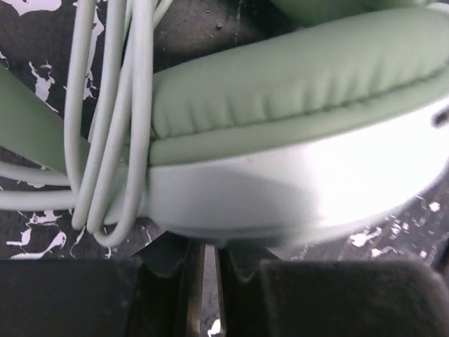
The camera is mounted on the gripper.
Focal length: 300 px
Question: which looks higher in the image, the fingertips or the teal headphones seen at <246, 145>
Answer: the teal headphones seen at <246, 145>

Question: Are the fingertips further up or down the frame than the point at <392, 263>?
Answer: up

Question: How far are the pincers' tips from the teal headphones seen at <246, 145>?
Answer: ~0.082 meters

